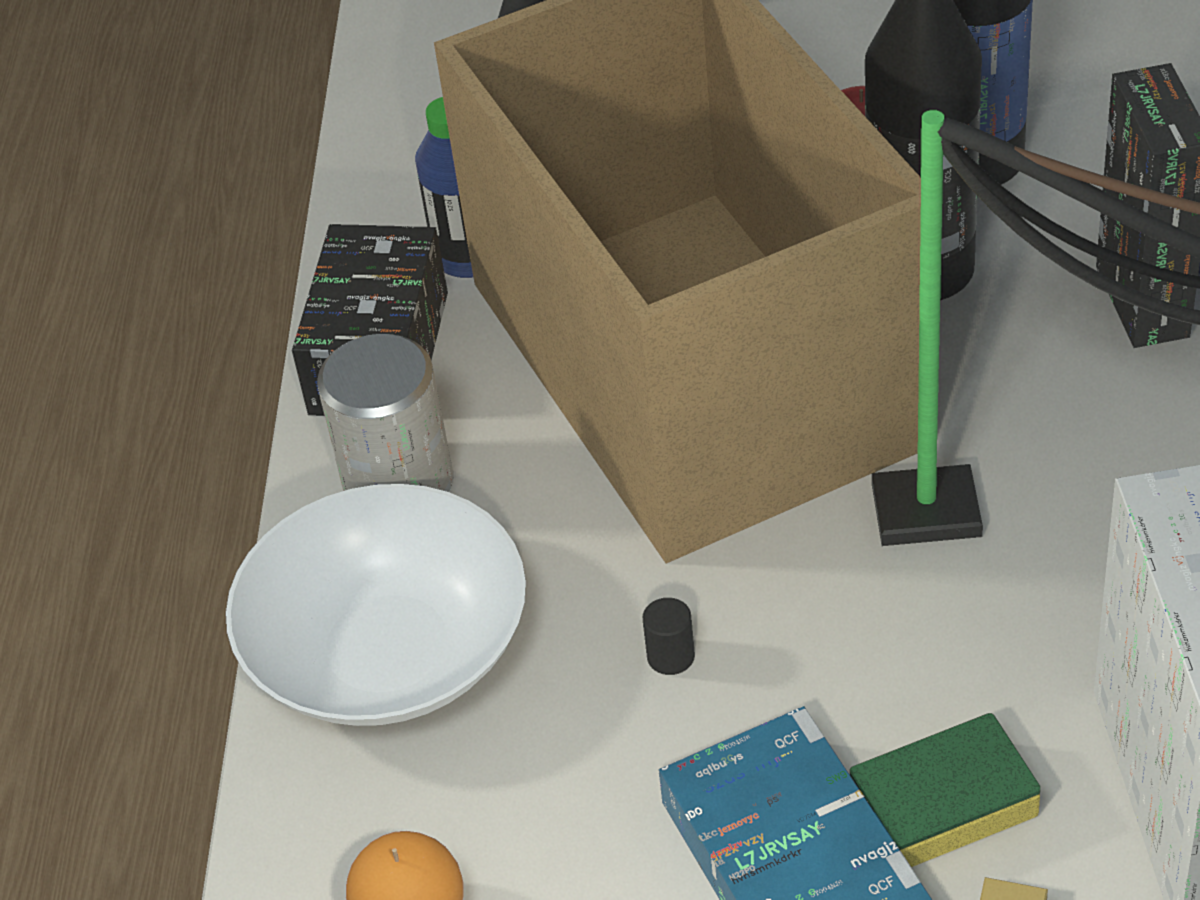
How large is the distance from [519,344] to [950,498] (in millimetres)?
329

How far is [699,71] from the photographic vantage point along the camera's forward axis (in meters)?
1.747

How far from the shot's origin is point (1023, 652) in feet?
5.043

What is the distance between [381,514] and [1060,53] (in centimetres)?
67.2

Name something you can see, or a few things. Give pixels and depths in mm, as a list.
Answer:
- bowl (376, 604): 1601 mm
- box (369, 295): 1705 mm

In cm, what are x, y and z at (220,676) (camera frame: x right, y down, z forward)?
(-37.5, 22.4, 247.7)

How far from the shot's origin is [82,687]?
8.144 ft

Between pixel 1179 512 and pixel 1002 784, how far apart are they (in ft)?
0.655

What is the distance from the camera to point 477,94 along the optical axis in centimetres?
159.6

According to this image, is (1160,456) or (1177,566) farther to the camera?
(1160,456)

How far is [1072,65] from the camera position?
190.4cm

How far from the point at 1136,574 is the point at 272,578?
21.65 inches

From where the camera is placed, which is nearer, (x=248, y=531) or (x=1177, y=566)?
(x=1177, y=566)

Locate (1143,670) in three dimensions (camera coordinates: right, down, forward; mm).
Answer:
(298, 121, 1373)

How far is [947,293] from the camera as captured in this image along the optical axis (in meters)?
1.745

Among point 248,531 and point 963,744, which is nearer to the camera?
point 963,744

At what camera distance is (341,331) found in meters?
1.683

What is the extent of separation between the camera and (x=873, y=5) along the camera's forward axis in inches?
77.69
